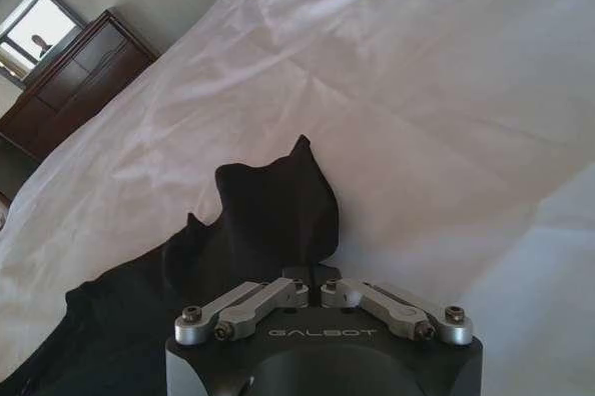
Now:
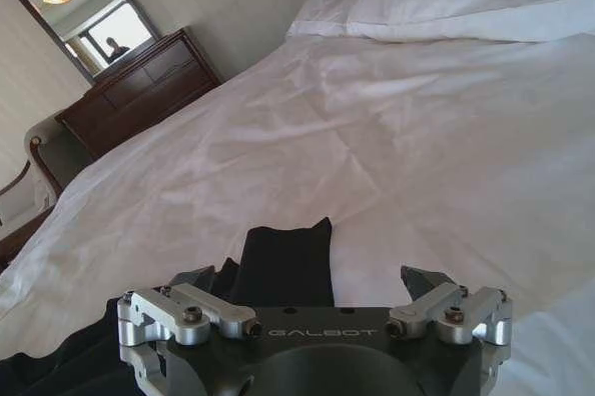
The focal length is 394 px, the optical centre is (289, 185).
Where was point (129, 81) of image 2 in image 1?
[62, 77]
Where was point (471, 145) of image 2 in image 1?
[448, 23]
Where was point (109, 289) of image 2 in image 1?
[69, 284]
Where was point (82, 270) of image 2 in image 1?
[40, 274]
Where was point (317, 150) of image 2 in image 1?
[273, 84]
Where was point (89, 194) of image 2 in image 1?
[38, 197]
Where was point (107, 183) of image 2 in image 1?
[55, 181]
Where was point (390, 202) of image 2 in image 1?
[368, 106]
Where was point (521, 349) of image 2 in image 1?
[580, 214]
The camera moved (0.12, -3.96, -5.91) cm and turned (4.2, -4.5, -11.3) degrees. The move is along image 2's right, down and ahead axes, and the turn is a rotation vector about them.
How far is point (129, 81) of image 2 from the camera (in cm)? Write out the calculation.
Same point in image 1: (62, 77)
Lens distortion: small
Without the rotation = (62, 77) rotated by (-4.2, 4.5, 11.3) degrees = (126, 74)
Shift in y = 74 − 81 = -7 px, too small to triangulate
Depth ≈ 287.5 cm
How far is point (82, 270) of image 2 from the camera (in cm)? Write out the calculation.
Same point in image 1: (40, 274)
Lens distortion: small
Without the rotation = (40, 274) rotated by (-4.2, 4.5, 11.3) degrees = (63, 253)
Shift in x = 63 − 82 = -19 px
Pixels from centre = 63 − 289 = -226 px
Depth = (focal length × move right − pixels from centre × move ahead) ÷ shift = (394 × 0.12 − (-226) × (-5.91)) ÷ (-19) = (47.28 − 1335.66) ÷ (-19) = -1288.38 ÷ (-19) = 67.8 cm
